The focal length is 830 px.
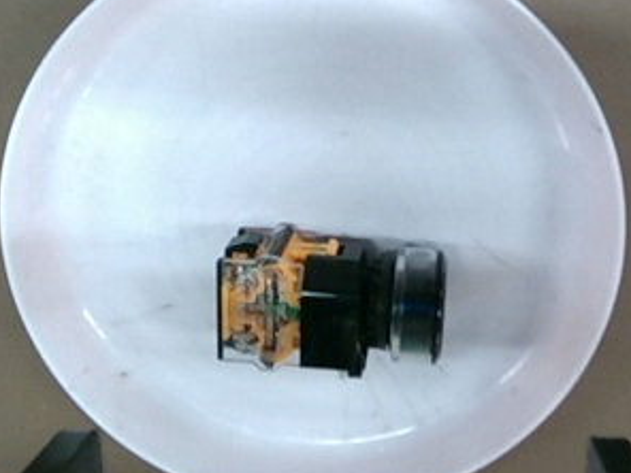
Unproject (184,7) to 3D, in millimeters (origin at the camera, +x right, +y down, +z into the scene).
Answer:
(-38, -67, 240)

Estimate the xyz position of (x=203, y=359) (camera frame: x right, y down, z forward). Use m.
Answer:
(-0.036, 0.040, 0.285)

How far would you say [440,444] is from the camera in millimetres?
277

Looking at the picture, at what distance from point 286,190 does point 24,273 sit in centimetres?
8.3

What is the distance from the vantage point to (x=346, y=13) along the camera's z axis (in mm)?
238

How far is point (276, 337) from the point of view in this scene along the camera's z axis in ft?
0.818

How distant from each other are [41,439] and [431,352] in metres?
0.146

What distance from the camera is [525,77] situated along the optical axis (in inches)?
9.26

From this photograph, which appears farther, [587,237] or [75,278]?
[75,278]

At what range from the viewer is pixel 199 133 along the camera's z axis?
0.258 metres

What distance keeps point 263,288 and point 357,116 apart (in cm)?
5.9

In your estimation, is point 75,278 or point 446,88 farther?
point 75,278

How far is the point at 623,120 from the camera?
244 mm

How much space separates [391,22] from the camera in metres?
0.237

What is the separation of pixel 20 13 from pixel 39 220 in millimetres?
63

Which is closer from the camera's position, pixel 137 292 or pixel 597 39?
pixel 597 39

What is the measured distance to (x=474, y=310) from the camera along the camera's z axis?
26.7 cm
